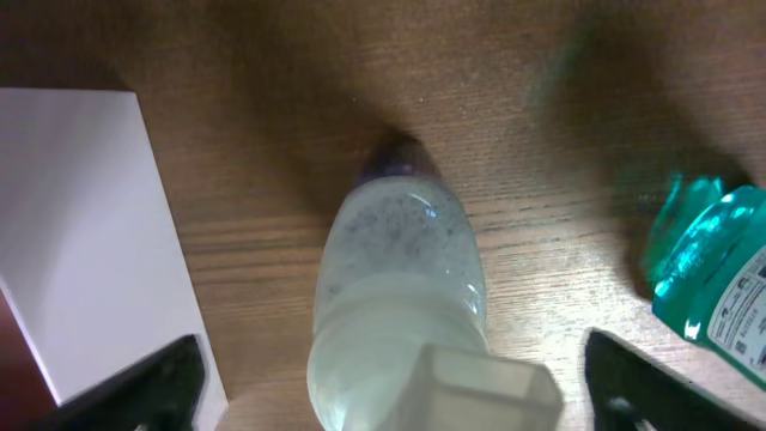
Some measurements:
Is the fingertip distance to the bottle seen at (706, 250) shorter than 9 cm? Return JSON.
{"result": false}
